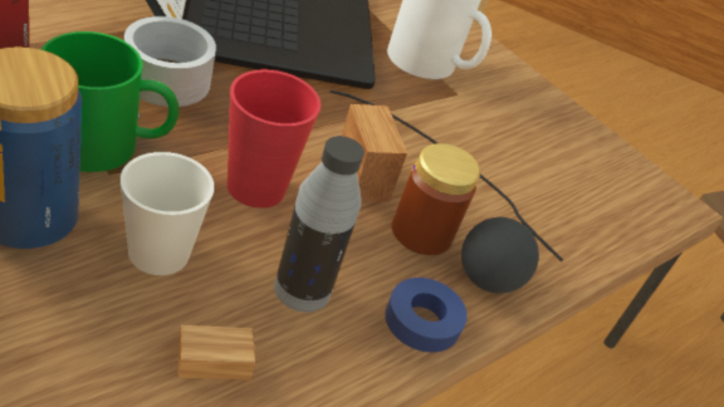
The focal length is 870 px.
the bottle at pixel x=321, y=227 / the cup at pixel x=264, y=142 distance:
0.120 m
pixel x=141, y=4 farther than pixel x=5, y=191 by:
0.359 m
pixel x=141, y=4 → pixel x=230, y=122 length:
0.331 m
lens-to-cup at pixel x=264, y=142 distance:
0.747 m
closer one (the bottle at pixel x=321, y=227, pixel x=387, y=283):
the bottle at pixel x=321, y=227
